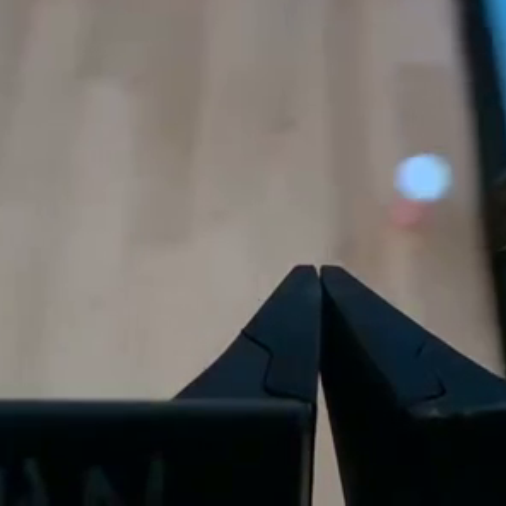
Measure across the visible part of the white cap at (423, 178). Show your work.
Real size ≈ 2.7 cm
Opposite edges: (423, 154), (423, 200)
Apparent size = 200 - 154 = 46 px
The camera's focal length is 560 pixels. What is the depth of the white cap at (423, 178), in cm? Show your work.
Depth = focal length · real size / apparent size = 560 · 2.7 / 46 = 32.9 cm
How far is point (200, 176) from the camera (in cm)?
38.6
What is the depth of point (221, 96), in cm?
40.8
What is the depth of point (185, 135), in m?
0.40
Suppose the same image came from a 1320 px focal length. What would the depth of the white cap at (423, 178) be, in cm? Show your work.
Depth = focal length · real size / apparent size = 1320 · 2.7 / 46 = 77.5 cm
